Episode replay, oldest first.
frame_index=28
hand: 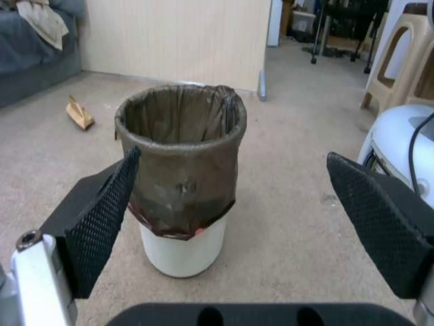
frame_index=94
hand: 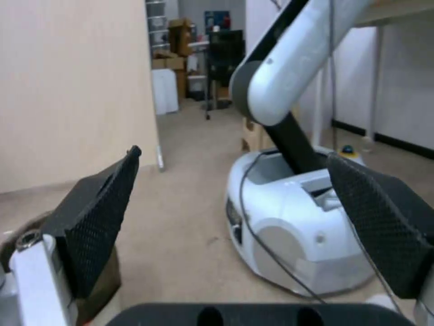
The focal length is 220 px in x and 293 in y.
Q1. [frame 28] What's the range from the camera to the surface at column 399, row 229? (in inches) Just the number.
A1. 2.9

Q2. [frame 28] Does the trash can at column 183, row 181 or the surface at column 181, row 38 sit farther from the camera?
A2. surface at column 181, row 38

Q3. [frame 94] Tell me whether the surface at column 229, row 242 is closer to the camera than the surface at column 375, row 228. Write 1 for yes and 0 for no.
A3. 0

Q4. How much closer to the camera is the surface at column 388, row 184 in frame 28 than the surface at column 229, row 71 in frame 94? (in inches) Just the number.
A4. 105.3

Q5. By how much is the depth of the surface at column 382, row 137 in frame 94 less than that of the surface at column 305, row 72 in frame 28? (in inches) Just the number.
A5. 12.3

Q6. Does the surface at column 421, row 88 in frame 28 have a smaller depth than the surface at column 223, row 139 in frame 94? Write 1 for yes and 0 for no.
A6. 1

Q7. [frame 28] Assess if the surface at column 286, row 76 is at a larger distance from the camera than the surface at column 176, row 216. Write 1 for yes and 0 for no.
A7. 1

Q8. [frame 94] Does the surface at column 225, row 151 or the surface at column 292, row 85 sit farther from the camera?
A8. surface at column 225, row 151

